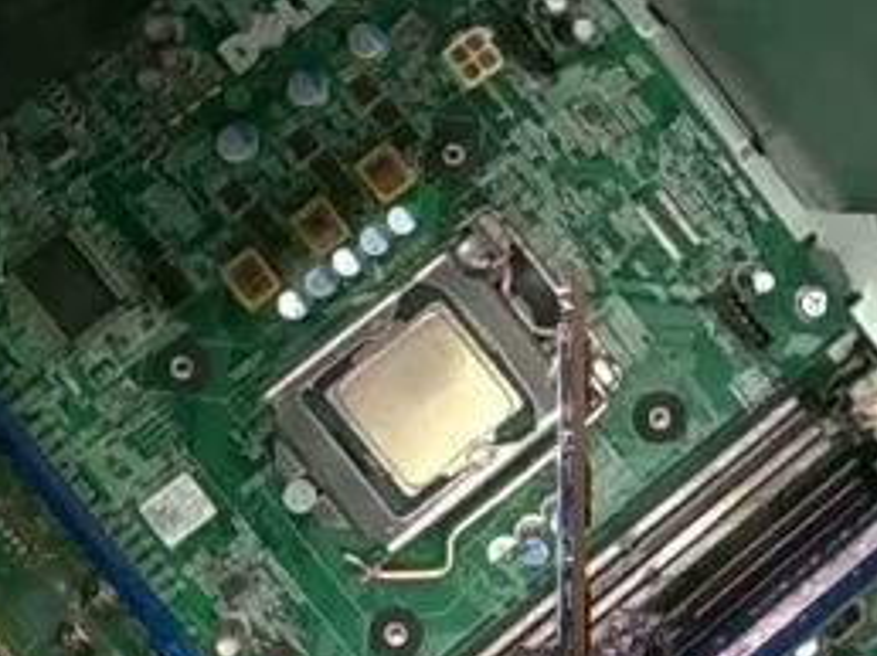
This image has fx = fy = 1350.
Prompt: Edge to edge, how wide is the CPU socket at (419, 412)? Roughly is fine.
Response: 6 centimeters

Prompt: Range to the motherboard at (86, 457)? Roughly is fine.
Response: 29 centimeters

Prompt: Give an estimate of the distance between the motherboard at (86, 457) and the CPU socket at (419, 412). Roughly is fine.
Response: 7 centimeters

Prompt: How far is the CPU socket at (419, 412) from me, looking through this camera? Roughly is fine.
Response: 29 centimeters

